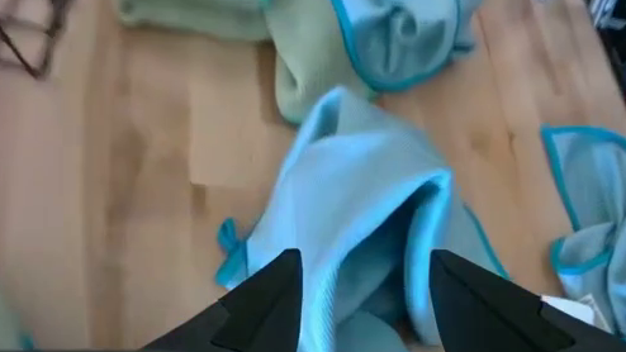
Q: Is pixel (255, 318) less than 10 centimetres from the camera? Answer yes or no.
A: yes
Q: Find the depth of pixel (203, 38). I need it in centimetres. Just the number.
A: 28.7
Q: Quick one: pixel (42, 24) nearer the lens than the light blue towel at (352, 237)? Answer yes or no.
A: no
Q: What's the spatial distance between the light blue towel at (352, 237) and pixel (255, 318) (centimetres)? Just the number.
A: 9.9
